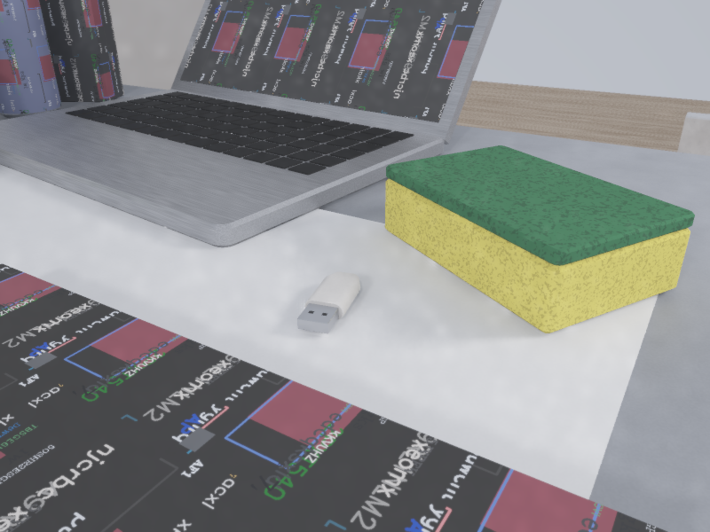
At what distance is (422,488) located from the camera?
0.140m

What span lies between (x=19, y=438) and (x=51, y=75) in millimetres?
480

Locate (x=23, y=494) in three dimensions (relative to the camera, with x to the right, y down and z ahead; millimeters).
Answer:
(-75, 52, 140)

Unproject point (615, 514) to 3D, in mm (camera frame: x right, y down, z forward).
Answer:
(57, 54, 134)

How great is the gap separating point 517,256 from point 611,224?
0.123 feet

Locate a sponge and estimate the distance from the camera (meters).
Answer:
(537, 232), 0.221 meters

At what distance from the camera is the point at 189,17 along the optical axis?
10.984 feet

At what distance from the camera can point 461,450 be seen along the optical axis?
5.96 inches

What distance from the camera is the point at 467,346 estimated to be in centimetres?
21.7

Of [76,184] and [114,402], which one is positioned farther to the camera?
[76,184]

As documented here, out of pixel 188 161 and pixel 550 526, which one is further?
pixel 188 161

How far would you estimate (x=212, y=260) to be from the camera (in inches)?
11.01

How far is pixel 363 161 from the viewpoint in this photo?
374 millimetres

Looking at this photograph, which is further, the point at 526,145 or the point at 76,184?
the point at 526,145

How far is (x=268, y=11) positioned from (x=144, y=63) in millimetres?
2933

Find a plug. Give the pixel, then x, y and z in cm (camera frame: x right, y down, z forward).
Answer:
(329, 302), at (-0.9, 1.4, 23.0)

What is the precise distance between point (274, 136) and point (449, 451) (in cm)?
31.9

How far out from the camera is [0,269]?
0.242 m

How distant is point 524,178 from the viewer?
0.902ft
